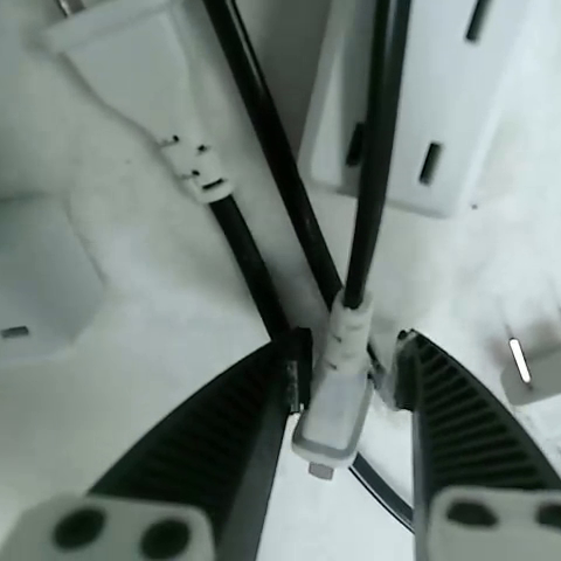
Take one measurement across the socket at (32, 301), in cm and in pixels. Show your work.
True span ~ 3.4 cm
Edge pixels: (32, 198), (32, 358)
Span in pixels = 358 - 198 = 160 px
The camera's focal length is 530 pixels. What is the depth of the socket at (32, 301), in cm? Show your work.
Distance = focal length * true span / span in pixels = 530 * 3.4 / 160 = 11.3 cm
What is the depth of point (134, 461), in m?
0.09
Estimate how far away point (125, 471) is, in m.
0.08
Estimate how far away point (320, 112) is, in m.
0.09
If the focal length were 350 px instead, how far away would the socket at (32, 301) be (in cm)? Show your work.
Distance = focal length * true span / span in pixels = 350 * 3.4 / 160 = 7.4 cm
